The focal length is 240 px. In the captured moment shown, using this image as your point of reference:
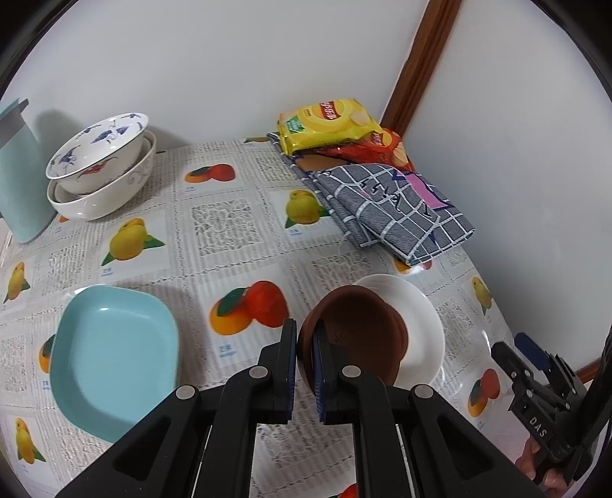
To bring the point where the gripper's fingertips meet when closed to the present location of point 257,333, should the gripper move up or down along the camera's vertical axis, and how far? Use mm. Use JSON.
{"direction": "down", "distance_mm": 31}

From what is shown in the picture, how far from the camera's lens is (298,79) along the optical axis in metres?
0.38

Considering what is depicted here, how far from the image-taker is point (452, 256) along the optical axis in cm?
36.1

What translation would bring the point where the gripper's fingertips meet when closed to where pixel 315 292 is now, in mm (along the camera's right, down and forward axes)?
(15, -5, 135)

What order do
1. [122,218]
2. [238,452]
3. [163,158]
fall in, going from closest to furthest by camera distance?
[238,452]
[122,218]
[163,158]

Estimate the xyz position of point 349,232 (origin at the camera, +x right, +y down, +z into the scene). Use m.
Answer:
(0.065, -0.047, 0.318)

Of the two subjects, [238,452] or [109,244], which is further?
[109,244]

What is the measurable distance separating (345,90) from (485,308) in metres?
0.55

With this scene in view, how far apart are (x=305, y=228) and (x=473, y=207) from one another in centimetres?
43.6

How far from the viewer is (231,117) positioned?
15.29 inches

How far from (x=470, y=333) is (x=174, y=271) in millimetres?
407

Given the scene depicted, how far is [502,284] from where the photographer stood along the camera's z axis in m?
0.41

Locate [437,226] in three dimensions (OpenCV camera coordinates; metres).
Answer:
(0.237, -0.070, 0.361)

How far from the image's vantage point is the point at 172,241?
255 millimetres

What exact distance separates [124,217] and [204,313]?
0.630 feet

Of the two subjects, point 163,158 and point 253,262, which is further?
point 163,158

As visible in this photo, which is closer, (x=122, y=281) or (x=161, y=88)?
(x=122, y=281)

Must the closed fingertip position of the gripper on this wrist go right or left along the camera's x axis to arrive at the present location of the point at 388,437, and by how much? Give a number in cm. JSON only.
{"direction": "right", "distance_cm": 2.2}

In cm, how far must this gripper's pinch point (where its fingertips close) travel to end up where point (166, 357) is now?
13.9

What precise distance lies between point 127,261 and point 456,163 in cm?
67.3

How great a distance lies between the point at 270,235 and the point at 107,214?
237 millimetres

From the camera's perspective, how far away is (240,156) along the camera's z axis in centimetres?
38.3

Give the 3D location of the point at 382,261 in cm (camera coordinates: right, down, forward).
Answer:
(11.0, -0.7, 30.8)

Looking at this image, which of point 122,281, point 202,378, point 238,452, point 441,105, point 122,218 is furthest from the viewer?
point 441,105

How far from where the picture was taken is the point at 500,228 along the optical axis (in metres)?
0.39

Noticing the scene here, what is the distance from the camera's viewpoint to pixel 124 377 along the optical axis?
15.5cm

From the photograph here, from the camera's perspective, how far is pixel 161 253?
0.798 ft
